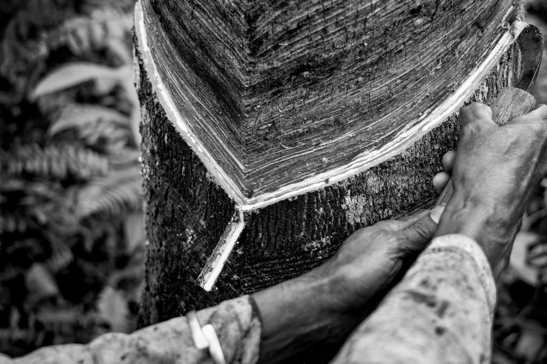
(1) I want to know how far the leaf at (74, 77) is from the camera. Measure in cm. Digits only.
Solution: 105.6
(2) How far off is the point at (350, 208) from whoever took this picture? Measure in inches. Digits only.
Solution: 17.9
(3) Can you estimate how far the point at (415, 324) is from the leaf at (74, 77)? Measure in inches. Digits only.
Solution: 34.4
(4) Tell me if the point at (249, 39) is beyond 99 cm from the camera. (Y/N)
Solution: N
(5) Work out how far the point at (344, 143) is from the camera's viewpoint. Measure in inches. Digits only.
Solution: 17.3
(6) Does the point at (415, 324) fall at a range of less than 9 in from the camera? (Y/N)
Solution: N
